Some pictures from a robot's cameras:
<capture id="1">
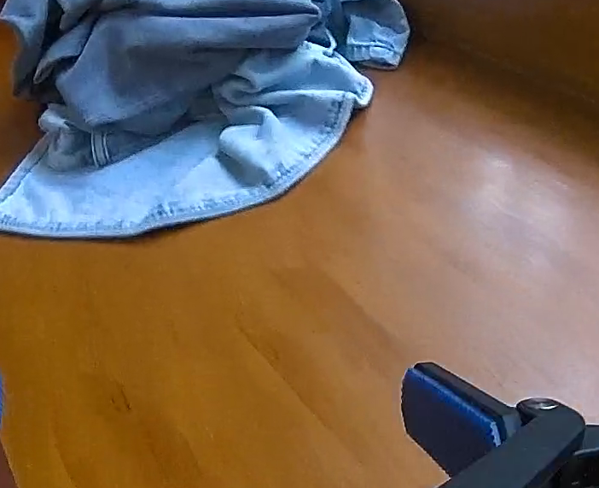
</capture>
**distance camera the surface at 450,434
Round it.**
11 cm

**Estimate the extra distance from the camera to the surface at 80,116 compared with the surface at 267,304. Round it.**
10 cm

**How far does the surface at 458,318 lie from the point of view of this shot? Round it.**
26 cm

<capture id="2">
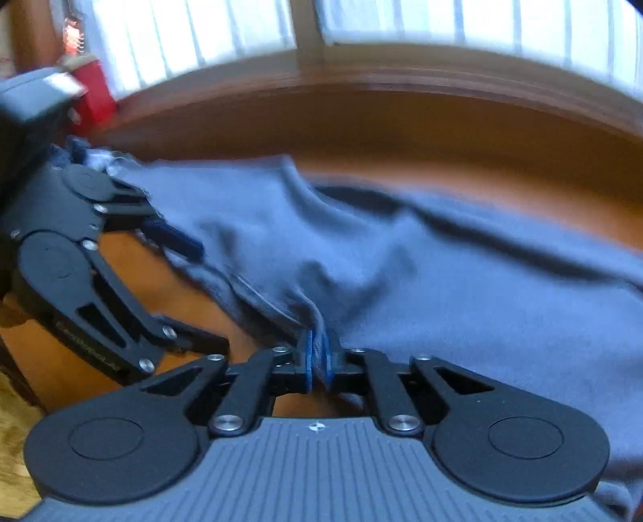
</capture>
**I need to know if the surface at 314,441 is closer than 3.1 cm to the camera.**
nope

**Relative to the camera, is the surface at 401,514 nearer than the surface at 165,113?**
yep

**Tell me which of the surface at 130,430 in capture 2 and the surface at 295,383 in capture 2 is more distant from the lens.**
the surface at 295,383 in capture 2

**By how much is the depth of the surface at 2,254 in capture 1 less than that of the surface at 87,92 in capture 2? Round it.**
8 cm

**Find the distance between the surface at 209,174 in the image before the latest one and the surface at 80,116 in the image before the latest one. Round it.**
10 cm

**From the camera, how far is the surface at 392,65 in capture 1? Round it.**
44 cm

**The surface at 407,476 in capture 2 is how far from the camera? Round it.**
4 cm

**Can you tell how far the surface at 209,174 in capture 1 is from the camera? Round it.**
36 cm

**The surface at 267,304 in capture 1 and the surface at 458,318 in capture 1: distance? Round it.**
9 cm

